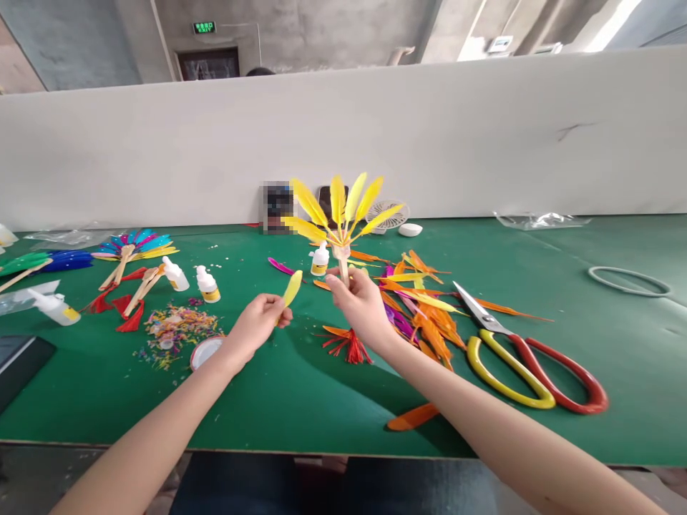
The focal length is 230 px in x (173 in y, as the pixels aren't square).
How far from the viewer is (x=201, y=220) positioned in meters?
0.58

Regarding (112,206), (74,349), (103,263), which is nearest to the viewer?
(74,349)

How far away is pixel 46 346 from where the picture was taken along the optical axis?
0.676ft

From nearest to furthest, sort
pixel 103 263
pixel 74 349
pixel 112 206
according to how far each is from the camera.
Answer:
pixel 74 349, pixel 103 263, pixel 112 206

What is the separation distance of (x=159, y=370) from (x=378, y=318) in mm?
290

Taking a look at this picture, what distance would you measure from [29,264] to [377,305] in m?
0.74

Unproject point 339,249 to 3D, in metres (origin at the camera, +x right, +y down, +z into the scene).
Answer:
(-0.006, -0.013, 0.309)

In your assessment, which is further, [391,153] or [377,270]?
[391,153]

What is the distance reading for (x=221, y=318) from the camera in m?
0.33

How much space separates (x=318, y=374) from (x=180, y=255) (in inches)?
17.36

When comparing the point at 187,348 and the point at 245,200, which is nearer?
the point at 187,348

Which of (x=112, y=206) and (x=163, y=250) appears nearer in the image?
(x=163, y=250)

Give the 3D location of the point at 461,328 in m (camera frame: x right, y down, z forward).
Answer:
(0.160, 0.139, 0.418)

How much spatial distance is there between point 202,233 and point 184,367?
17.99 inches

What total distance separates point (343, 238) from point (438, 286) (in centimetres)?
27.3

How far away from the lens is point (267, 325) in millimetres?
260

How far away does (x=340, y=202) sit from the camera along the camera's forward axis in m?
0.30

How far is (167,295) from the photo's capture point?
13.66 inches

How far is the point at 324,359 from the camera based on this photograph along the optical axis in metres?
0.31

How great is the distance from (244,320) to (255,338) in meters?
0.03

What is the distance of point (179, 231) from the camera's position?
550mm

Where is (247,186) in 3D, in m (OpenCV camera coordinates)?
(-0.268, -0.278, 0.627)

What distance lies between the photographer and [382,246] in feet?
2.07
